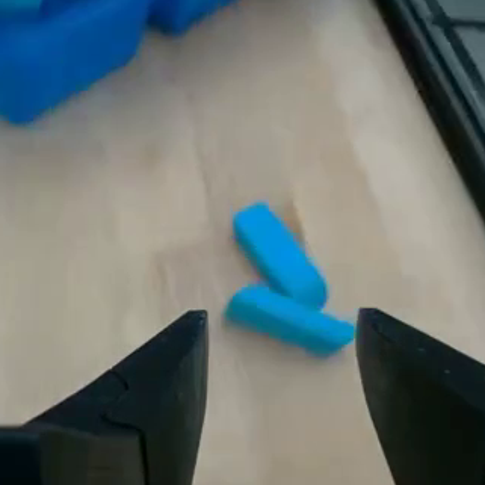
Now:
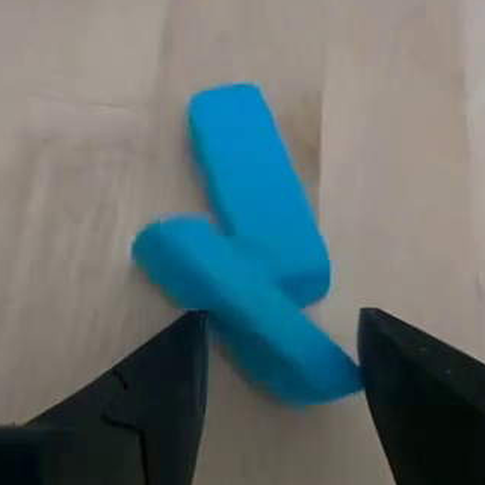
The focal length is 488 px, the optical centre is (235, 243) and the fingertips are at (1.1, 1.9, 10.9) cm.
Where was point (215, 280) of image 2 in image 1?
[273, 314]
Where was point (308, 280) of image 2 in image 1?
[319, 291]
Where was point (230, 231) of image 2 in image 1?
[277, 282]
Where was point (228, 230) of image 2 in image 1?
[276, 281]
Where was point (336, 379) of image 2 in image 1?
[350, 334]
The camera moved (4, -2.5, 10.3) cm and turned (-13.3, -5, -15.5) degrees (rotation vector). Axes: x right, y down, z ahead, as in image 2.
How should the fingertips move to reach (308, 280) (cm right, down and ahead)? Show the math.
Match in image 1: (319, 291)
Lens distortion: small
With the camera's turn undone = (319, 291) rotated by (13.3, 5, 15.5) degrees = (362, 205)
Shift in y = 205 − 280 = -75 px
Pixels from centre = 205 − 243 = -38 px
Depth = (focal length × move down − pixels from centre × move ahead) ÷ shift = (488 × (-2.5) − (-38) × 10.3) ÷ (-75) = (-1220 − (-391.4)) ÷ (-75) = -828.6 ÷ (-75) = 11.0 cm
Right of the camera = (x − centre x) × depth ÷ focal length = (308 − 235) × 11.0 ÷ 488 = 1.6 cm
Down from the camera = (y − centre y) × depth ÷ focal length = (280 − 243) × 11.0 ÷ 488 = 0.8 cm
From the fingertips = (right, down, depth) − fingertips = (1.6, 0.8, 11.0) − (1.1, 1.9, 10.9) = (0.5, -1.1, 0.1) cm
Would the fingertips close on that exact spot? maybe
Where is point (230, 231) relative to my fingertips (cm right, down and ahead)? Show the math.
Match in image 1: (277, 282)
Lens distortion: small
With the camera's turn undone = (277, 282) rotated by (13.3, 5, 15.5) degrees = (324, 185)
Shift in x = 324 − 230 = 94 px
Pixels from centre = 324 − 235 = 89 px
Depth = (focal length × move right − pixels from centre × move ahead) ÷ shift = (488 × 4 − 89 × 10.3) ÷ 94 = (1952 − 916.7) ÷ 94 = 1035.3 ÷ 94 = 11.0 cm
Right of the camera = (x − centre x) × depth ÷ focal length = (230 − 235) × 11.0 ÷ 488 = -0.1 cm
Down from the camera = (y − centre y) × depth ÷ focal length = (231 − 243) × 11.0 ÷ 488 = -0.3 cm
From the fingertips = (right, down, depth) − fingertips = (-0.1, -0.3, 11.0) − (1.1, 1.9, 10.9) = (-1.2, -2.2, 0.1) cm
Would the fingertips close on that exact spot? no
